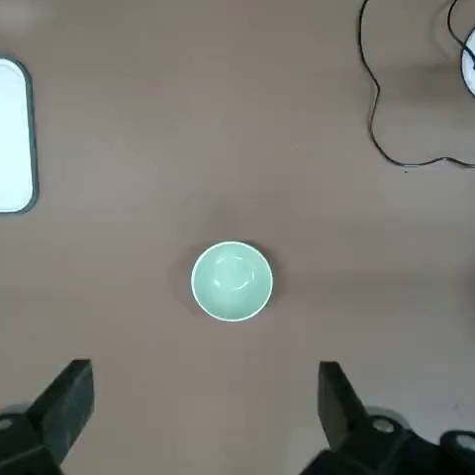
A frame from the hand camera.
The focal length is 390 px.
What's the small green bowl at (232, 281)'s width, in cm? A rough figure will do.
approx. 13 cm
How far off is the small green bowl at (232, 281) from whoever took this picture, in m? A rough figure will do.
approx. 0.61 m
